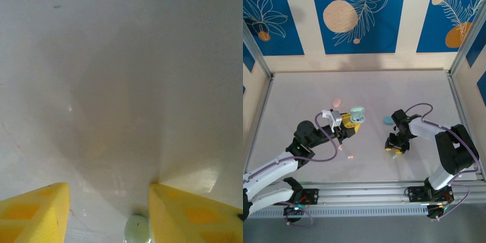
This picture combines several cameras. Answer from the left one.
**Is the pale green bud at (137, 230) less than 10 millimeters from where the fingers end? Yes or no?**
no

